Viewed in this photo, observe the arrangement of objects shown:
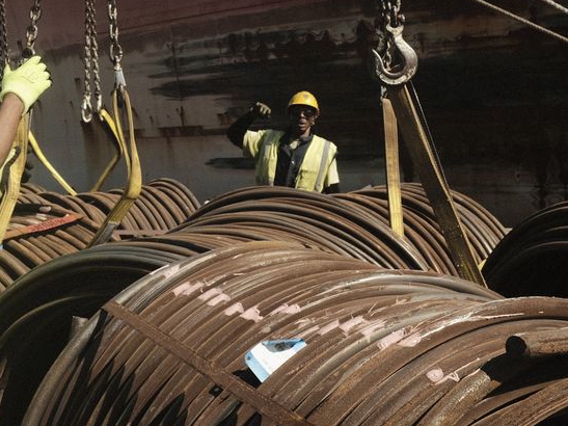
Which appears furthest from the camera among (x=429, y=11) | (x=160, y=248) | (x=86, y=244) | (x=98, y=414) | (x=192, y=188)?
(x=192, y=188)

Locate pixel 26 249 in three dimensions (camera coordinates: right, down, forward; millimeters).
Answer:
(-1346, 193, 5193)

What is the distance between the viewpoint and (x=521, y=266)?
5284 mm

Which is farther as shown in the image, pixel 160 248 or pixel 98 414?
pixel 160 248

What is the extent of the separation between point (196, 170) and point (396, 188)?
9.88 metres

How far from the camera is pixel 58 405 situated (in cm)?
320

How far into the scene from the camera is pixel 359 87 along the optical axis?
38.5ft

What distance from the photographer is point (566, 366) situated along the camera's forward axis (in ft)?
7.64

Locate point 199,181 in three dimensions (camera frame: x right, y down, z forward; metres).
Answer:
(-1.21, -0.45, 14.39)

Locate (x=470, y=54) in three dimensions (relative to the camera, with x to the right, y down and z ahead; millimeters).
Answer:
(1956, -1665, 10713)

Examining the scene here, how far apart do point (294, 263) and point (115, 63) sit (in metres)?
1.81

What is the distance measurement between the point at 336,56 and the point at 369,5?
0.73m

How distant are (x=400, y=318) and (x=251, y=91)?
10.4m

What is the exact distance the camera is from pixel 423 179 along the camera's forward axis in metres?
3.87

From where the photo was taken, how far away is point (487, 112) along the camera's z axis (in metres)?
10.6

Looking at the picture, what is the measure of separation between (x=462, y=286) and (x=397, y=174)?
152 centimetres

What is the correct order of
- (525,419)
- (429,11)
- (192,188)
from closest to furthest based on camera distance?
(525,419) → (429,11) → (192,188)

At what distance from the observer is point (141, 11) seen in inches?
564

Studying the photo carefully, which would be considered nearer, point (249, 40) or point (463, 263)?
point (463, 263)

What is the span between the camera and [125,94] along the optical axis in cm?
470

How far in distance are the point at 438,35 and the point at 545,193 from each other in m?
2.07

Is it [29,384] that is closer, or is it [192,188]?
[29,384]

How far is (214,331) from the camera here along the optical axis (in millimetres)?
2946
